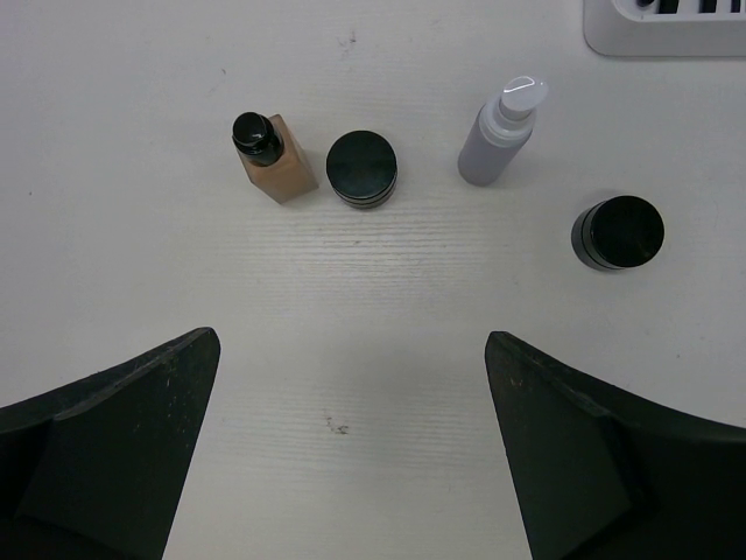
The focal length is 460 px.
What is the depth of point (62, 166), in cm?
32.9
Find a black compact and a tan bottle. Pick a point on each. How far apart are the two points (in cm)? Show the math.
Black compact: at (363, 172), depth ≈ 28.4 cm
Tan bottle: at (278, 163), depth ≈ 25.2 cm
Offset across the image ≈ 4.7 cm
Depth offset = 28.4 − 25.2 = 3.2 cm
Straight-line distance = √(offset across the image² + depth offset²) = √(4.7² + 3.2²) = 5.7 cm
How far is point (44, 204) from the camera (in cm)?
32.9
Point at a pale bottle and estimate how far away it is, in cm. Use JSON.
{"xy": [504, 131], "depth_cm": 22.8}
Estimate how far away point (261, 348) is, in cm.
31.8
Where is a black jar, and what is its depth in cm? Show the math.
Position in the image: (618, 231)
Edge pixels: (613, 197), (621, 268)
Apparent span = √((621 − 613)² + (268 − 197)²) = 71 px
Physical span ≈ 4.3 cm
Distance from the camera = focal length × physical span / apparent span = 460 × 4.3 / 71 = 27.9 cm
